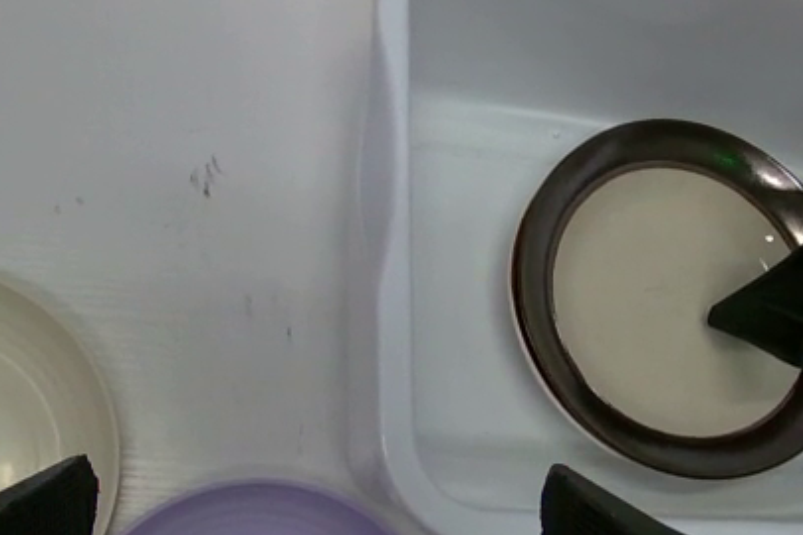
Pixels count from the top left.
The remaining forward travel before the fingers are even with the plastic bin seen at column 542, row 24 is 35.5 centimetres.
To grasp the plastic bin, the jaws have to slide right.
